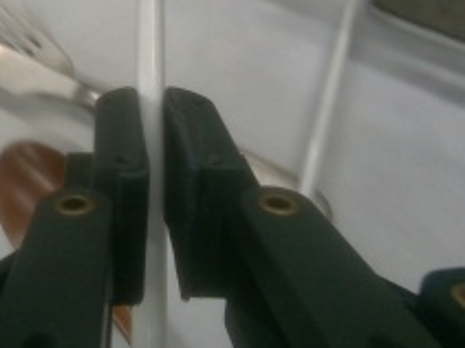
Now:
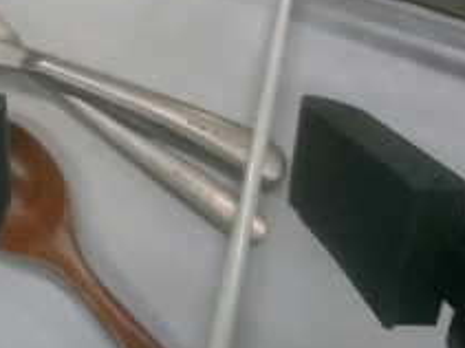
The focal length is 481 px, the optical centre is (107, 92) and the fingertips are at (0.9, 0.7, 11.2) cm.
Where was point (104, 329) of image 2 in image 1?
out of view
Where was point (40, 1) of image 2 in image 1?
[93, 25]
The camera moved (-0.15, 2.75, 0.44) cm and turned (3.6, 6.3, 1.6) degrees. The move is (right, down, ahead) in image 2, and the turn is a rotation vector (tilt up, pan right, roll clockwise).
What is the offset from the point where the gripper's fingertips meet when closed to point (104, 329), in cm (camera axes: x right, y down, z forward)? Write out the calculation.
Match in image 1: out of view, so can't triangulate
Depth: about 15.6 cm
Right of the camera = (x - centre x) * depth / focal length = (104 - 107) * 15.6 / 481 = -0.1 cm
Down from the camera = (y - centre y) * depth / focal length = (329 - 92) * 15.6 / 481 = 7.7 cm
Offset = (right, down, depth) - fingertips = (-0.1, 7.7, 15.6) - (0.9, 0.7, 11.2) = (-1.0, 7.0, 4.4) cm
Between the fingers? no
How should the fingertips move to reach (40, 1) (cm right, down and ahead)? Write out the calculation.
Match in image 1: (93, 25)
Lens distortion: small
Corrected for the turn = (93, 25) rotated by (-3.6, -6.3, -1.6) degrees = (38, 56)
Disparity in y = 56 - 1 = 55 px
Pixels from centre = 56 - 92 = -36 px
Depth = (focal length * move down - pixels from centre * move ahead) / disparity = (481 * 2.75 - (-36) * 0.44) / 55 = (1322.75 - (-15.84)) / 55 = 1338.59 / 55 = 24.3 cm
Right of the camera = (x - centre x) * depth / focal length = (40 - 107) * 24.3 / 481 = -3.4 cm
Down from the camera = (y - centre y) * depth / focal length = (1 - 92) * 24.3 / 481 = -4.6 cm
Offset = (right, down, depth) - fingertips = (-3.4, -4.6, 24.3) - (0.9, 0.7, 11.2) = (-4.3, -5.3, 13.1) cm
Between the fingers? no
